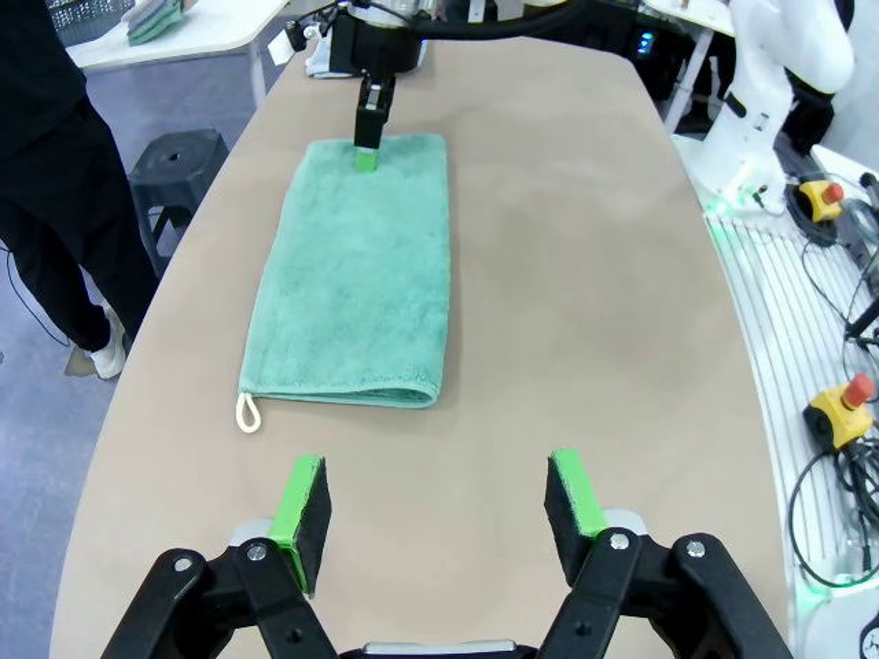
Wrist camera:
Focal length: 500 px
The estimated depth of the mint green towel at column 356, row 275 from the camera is 46.0 cm.
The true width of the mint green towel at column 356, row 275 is 17.8 cm.
